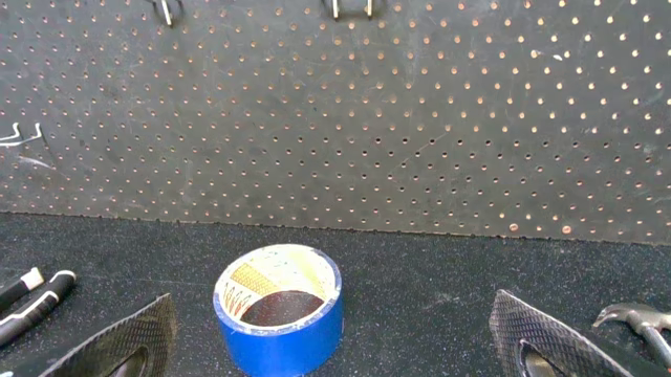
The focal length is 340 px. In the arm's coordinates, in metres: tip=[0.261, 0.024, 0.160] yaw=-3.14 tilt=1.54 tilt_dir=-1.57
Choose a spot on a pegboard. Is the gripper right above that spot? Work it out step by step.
Pegboard: at (366, 125)
Spot straight below the gripper: below the image
Error right in the image ≈ 0.024 m
Error up in the image ≈ 0.247 m
Image right, in the arm's axes = (cos(yaw), sin(yaw)) = (cos(-3.14), sin(-3.14)) = (-1.000, -0.002)
Image up, in the arm's axes = (-sin(yaw), cos(yaw)) = (0.002, -1.000)
Move = error right · image right + error up · image up = 0.024 · (-1.000, -0.002) + 0.247 · (0.002, -1.000) = (-0.024, -0.247) m
Goal = tip + move = (0.261, 0.024) + (-0.024, -0.247) = (0.237, -0.223) m
Distance to move = √((-0.024)² + (-0.247)²) = 0.248 m
Lined up (within 0.02 m)? 0.248 ≥ 0.02, so no
